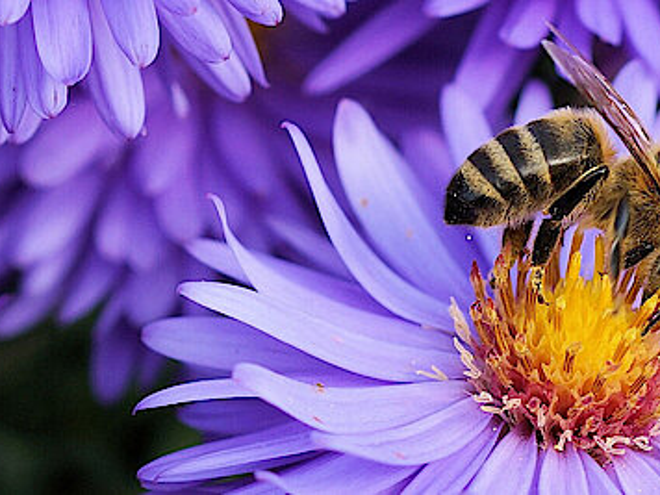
<question>Estimate depth: the flower disc florets. In meters, please.</question>
<answer>Its depth is about 0.115 metres.</answer>
<question>how long is the flower petal near (321, 334) actually, not in the image
In meters, please.</question>
<answer>My estimate is 0.013 metres.</answer>
<question>Compute the depth of the bee near (592, 186) in camera coordinates. In meters, please.</question>
<answer>The bee near (592, 186) sits about 0.113 metres away.</answer>
<question>At what distance from the camera does the flower petal near (321, 334) appear in meters?</question>
<answer>Roughly 0.107 metres from the viewpoint.</answer>
